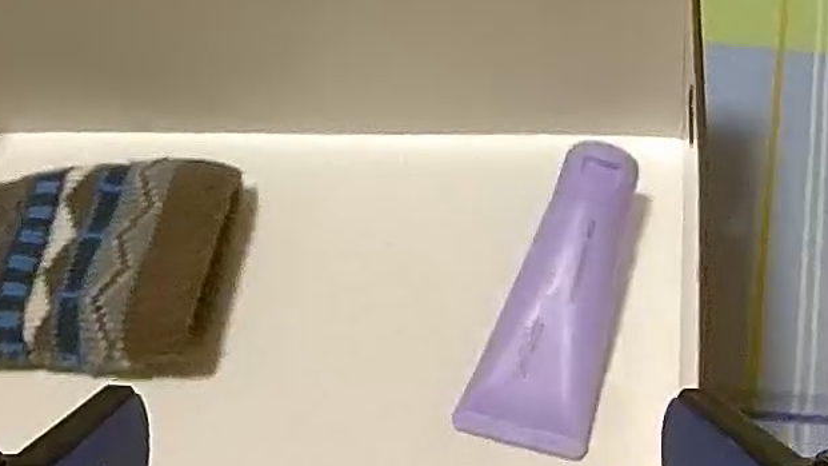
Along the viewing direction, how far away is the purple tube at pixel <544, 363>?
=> 0.322 m, roughly.
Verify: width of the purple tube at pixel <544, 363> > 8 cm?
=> No.
